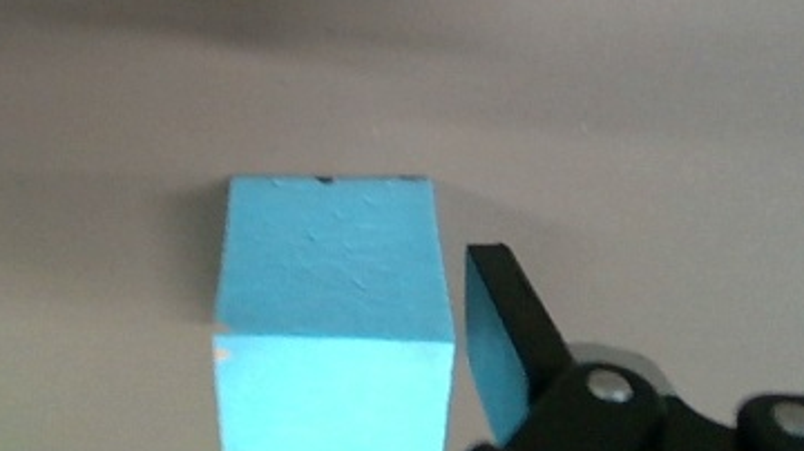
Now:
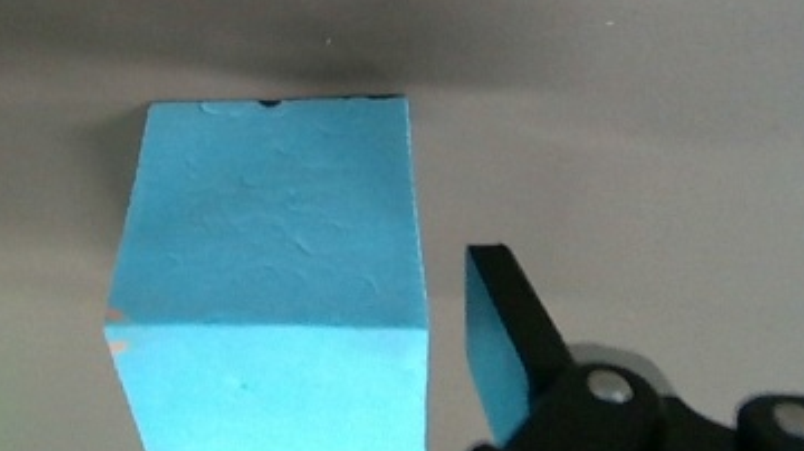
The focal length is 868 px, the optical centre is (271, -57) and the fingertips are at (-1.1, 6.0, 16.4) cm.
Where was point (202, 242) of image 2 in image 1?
[282, 279]
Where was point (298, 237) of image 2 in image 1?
[354, 277]
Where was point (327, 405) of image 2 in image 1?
[373, 409]
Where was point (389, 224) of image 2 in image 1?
[422, 269]
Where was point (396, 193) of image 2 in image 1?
[426, 247]
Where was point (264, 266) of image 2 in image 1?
[331, 297]
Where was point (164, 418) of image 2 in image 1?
[242, 420]
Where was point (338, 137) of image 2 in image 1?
[380, 206]
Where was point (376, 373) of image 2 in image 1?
[414, 381]
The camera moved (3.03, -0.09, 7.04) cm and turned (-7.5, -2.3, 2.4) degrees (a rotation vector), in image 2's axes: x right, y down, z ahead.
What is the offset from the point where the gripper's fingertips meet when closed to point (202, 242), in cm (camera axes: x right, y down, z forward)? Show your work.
Match in image 1: (282, 279)
Lens distortion: small
With the camera's turn undone = (282, 279) rotated by (7.5, 2.3, -2.4) degrees = (327, 153)
Shift in x = 327 - 202 = 125 px
Pixels from centre = 327 - 271 = 56 px
Depth = (focal length * move right - pixels from centre * move ahead) / shift = (868 * 3.03 - 56 * 7.04) / 125 = (2630.04 - 394.24) / 125 = 2235.8 / 125 = 17.9 cm
Right of the camera = (x - centre x) * depth / focal length = (202 - 271) * 17.9 / 868 = -1.4 cm
Down from the camera = (y - centre y) * depth / focal length = (242 - (-57)) * 17.9 / 868 = 6.2 cm
From the fingertips = (right, down, depth) - fingertips = (-1.4, 6.2, 17.9) - (-1.1, 6.0, 16.4) = (-0.3, 0.2, 1.5) cm
Would the fingertips close on that exact spot? maybe
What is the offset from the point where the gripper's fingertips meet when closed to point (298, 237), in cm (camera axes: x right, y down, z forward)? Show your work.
Match in image 1: (354, 277)
Lens distortion: small
With the camera's turn undone = (354, 277) rotated by (7.5, 2.3, -2.4) degrees = (396, 149)
Shift in x = 396 - 298 = 98 px
Pixels from centre = 396 - 271 = 125 px
Depth = (focal length * move right - pixels from centre * move ahead) / shift = (868 * 3.03 - 125 * 7.04) / 98 = (2630.04 - 880) / 98 = 1750.04 / 98 = 17.9 cm
Right of the camera = (x - centre x) * depth / focal length = (298 - 271) * 17.9 / 868 = 0.6 cm
Down from the camera = (y - centre y) * depth / focal length = (237 - (-57)) * 17.9 / 868 = 6.1 cm
From the fingertips = (right, down, depth) - fingertips = (0.6, 6.1, 17.9) - (-1.1, 6.0, 16.4) = (1.7, 0.1, 1.5) cm
Would the fingertips close on that exact spot? maybe
